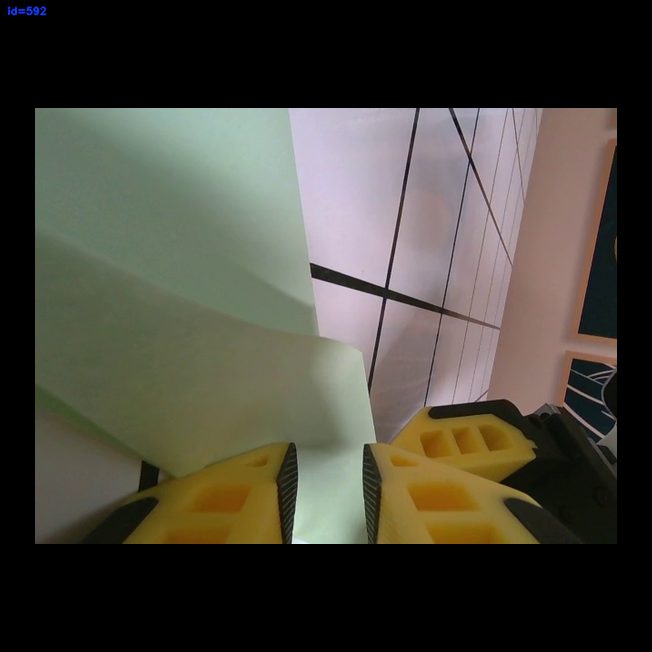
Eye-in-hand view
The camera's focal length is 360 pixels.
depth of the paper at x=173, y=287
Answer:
65 mm
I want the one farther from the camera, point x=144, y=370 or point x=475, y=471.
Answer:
Point x=475, y=471
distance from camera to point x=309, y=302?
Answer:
104 mm
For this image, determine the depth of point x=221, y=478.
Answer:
72 mm
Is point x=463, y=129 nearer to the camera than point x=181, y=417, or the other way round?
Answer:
Point x=181, y=417
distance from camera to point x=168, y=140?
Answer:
60 mm
